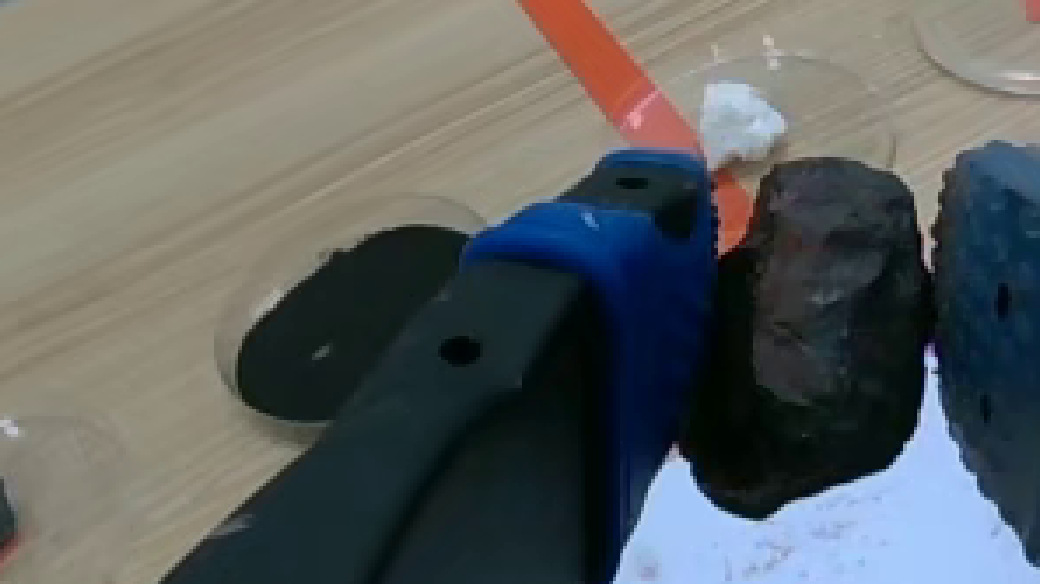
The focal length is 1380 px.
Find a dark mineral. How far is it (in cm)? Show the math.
Position in the image: (810, 396)
Edge pixels: (716, 321), (921, 366)
Apparent span = sqrt((921 - 716)**2 + (366 - 321)**2) = 210 px
Real span ~ 2.2 cm
Depth = focal length * real span / apparent span = 1380 * 2.2 / 210 = 14.5 cm
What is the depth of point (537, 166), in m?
0.445
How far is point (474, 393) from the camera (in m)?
0.098
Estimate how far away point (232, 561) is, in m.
0.081
